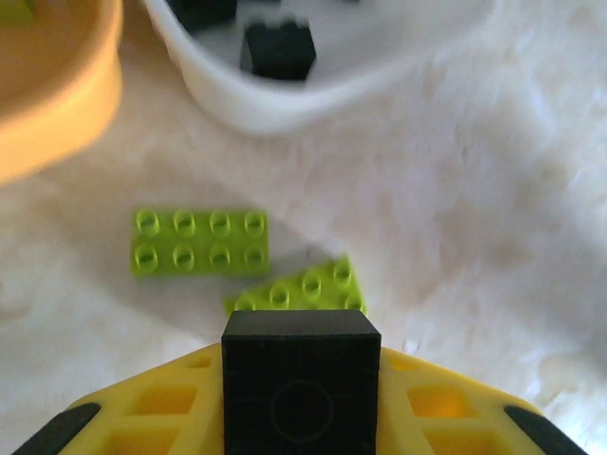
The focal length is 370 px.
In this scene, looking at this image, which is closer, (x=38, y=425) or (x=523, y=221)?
(x=38, y=425)

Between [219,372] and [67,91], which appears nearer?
[219,372]

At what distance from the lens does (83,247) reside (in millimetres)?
172

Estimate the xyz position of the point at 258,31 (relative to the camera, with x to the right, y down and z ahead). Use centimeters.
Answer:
(-1.8, -9.3, 17.3)

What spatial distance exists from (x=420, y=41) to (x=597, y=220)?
16.7cm

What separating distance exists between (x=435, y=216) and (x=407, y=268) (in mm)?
37

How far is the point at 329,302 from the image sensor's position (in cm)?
17.5

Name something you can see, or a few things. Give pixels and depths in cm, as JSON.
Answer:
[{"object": "white tray", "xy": [284, 104], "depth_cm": 13.8}, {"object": "orange-yellow tray", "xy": [56, 113], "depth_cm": 11.9}, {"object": "black brick", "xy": [300, 373], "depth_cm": 7.2}]

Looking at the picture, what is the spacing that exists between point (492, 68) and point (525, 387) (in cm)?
20.1

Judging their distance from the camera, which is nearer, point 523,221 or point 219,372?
point 219,372

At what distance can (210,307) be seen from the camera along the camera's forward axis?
0.595 feet

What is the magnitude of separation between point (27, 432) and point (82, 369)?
31 mm

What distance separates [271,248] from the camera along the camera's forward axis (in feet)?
0.632

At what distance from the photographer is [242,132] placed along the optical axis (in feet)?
0.648

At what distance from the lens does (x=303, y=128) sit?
0.207m

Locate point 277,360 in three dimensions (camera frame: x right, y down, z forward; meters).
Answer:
(-0.004, 0.025, 0.072)

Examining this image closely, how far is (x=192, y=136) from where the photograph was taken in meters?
0.191

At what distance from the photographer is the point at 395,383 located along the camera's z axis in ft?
0.236
